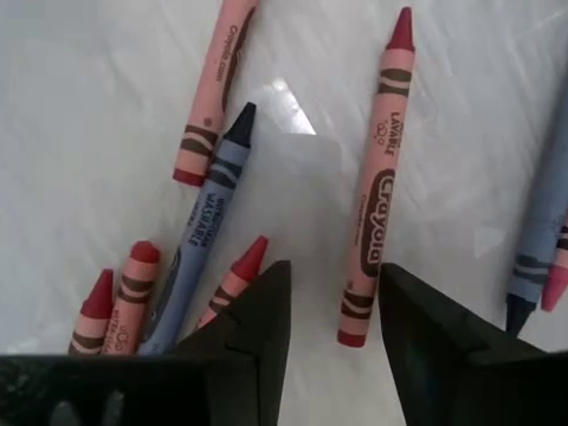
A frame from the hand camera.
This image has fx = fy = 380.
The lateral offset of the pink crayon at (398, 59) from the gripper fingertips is 0.014 meters to the right.
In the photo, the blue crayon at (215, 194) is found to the left of the gripper.
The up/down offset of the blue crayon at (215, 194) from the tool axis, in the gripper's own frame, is 0.027 meters up.
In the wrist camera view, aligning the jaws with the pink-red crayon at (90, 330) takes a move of 0.060 meters to the left and 0.003 meters down.
